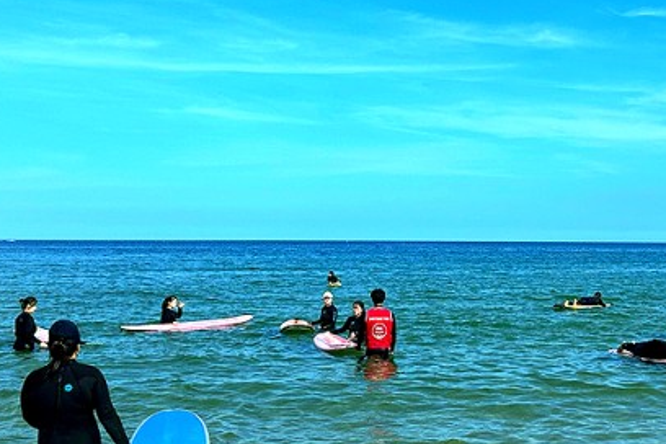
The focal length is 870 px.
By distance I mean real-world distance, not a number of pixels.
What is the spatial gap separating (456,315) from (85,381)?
2933 cm

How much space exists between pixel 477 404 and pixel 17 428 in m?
8.06

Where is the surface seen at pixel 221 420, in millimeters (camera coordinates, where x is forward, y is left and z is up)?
(15999, 1876, -3492)

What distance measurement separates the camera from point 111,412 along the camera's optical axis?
9.30 m

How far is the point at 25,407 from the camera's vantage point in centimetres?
942

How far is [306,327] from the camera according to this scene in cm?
2916

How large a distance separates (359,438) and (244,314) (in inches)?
908

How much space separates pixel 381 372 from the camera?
801 inches

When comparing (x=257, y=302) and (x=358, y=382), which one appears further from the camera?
(x=257, y=302)

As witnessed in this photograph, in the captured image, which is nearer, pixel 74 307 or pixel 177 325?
pixel 177 325

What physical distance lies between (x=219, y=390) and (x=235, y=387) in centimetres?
47

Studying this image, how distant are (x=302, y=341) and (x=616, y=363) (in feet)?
32.6

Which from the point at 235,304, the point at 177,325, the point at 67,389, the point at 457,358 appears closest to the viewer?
the point at 67,389

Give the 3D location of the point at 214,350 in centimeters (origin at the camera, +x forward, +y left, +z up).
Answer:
(2583, 322, -365)

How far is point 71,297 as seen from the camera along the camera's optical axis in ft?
175

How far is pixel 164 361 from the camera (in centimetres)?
2381

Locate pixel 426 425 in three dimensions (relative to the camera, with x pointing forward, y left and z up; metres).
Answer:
(14.97, -1.65, -3.49)

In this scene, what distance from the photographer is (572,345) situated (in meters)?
25.8

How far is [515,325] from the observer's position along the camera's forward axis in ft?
107

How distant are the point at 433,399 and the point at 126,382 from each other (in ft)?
24.4

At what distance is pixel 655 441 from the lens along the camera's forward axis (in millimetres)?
13116

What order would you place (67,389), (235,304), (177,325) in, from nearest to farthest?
(67,389)
(177,325)
(235,304)
